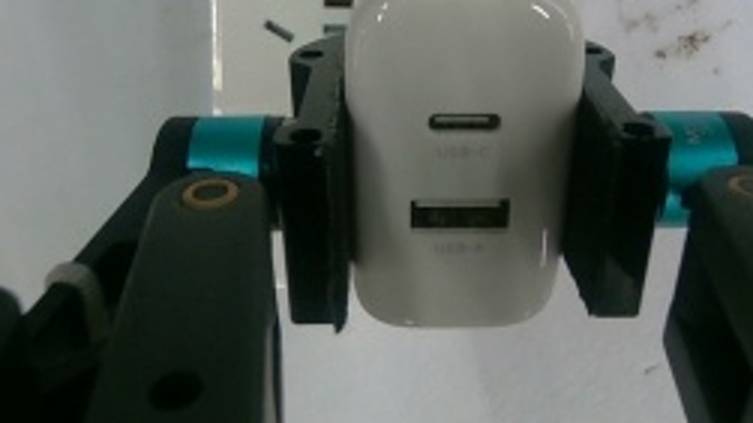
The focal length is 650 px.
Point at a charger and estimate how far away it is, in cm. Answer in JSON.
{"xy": [463, 172], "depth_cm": 9.1}
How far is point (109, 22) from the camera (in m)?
0.185
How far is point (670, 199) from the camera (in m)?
0.084
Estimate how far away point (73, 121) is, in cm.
18.7
